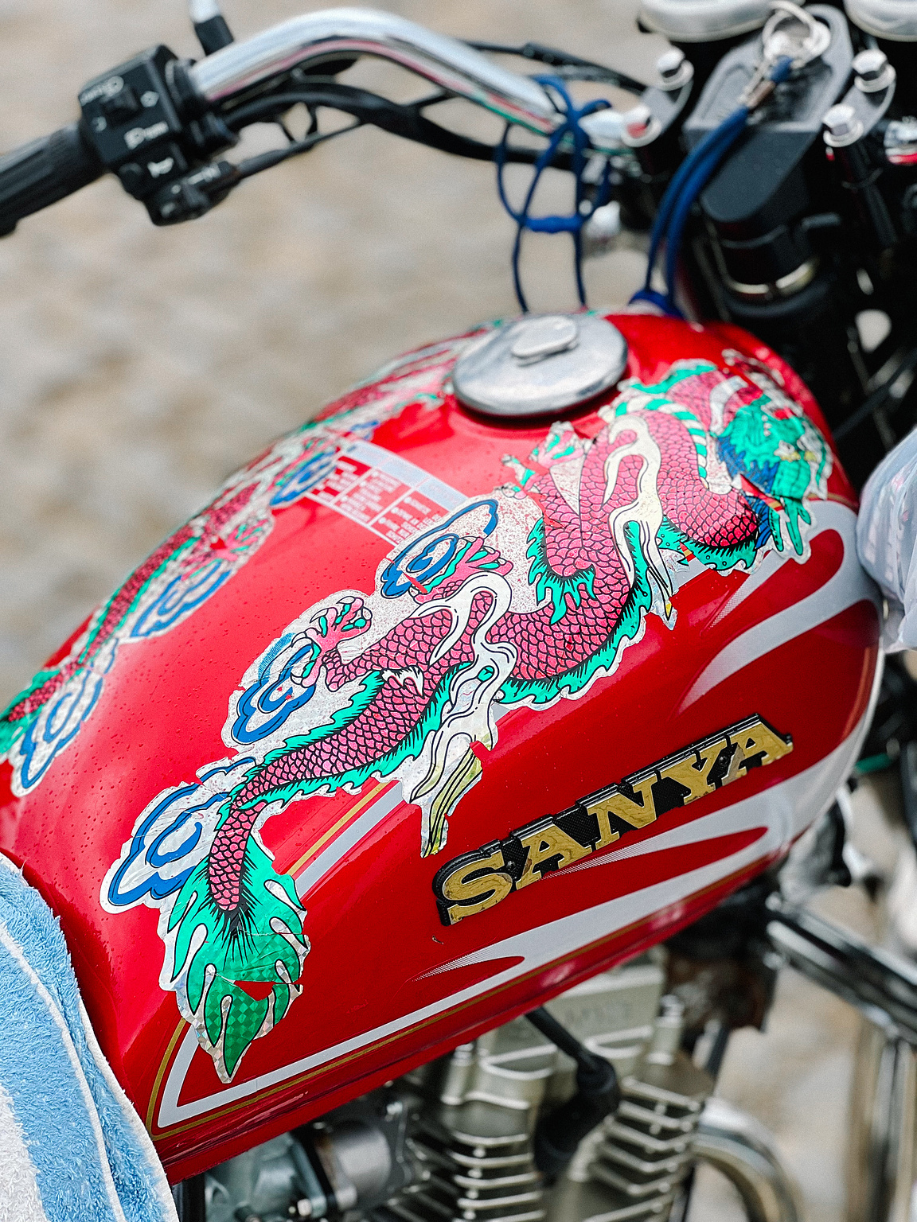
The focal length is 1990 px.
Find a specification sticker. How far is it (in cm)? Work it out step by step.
Position in the image: (384, 492)
Opposite edges: (325, 476), (450, 511)
Apparent size = √((450 - 325)² + (511 - 476)²) = 130 px
Actual size ≈ 5.5 cm
Distance = focal length · actual size / apparent size = 1990 · 5.5 / 130 = 84.2 cm
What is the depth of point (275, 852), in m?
0.752
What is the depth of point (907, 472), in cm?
81.6
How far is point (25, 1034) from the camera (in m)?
0.731
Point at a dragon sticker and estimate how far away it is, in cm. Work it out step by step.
Position in the image: (458, 660)
Opposite edges: (160, 924), (771, 382)
Apparent size = √((771 - 160)² + (924 - 382)²) = 817 px
Actual size ≈ 32.4 cm
Distance = focal length · actual size / apparent size = 1990 · 32.4 / 817 = 78.9 cm
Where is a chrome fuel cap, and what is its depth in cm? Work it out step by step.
Position in the image: (540, 364)
Opposite edges: (453, 384), (626, 344)
Apparent size = √((626 - 453)² + (384 - 344)²) = 178 px
Actual size ≈ 7.8 cm
Distance = focal length · actual size / apparent size = 1990 · 7.8 / 178 = 87.2 cm
